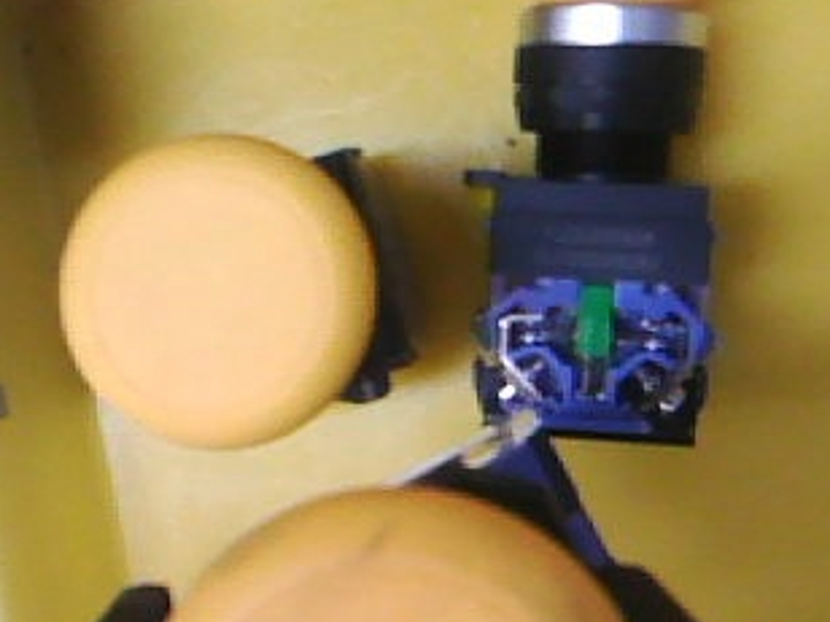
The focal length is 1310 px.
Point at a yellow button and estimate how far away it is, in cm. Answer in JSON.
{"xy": [216, 270], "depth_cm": 15.6}
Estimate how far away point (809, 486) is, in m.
0.224
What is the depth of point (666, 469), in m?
0.227
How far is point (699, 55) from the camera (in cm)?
20.2
